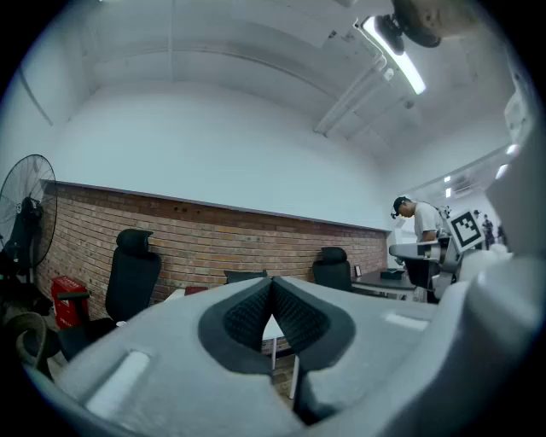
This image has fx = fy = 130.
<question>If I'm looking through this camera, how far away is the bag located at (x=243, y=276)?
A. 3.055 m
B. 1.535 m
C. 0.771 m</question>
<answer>C</answer>
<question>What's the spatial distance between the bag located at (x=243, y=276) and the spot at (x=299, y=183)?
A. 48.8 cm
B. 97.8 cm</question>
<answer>B</answer>
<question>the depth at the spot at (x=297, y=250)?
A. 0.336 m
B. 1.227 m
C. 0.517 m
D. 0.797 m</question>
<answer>B</answer>
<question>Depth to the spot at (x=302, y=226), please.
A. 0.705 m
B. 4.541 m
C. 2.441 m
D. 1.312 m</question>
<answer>D</answer>
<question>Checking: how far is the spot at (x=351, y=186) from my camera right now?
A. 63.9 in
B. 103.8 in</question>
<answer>A</answer>
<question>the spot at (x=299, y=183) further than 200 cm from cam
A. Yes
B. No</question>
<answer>B</answer>
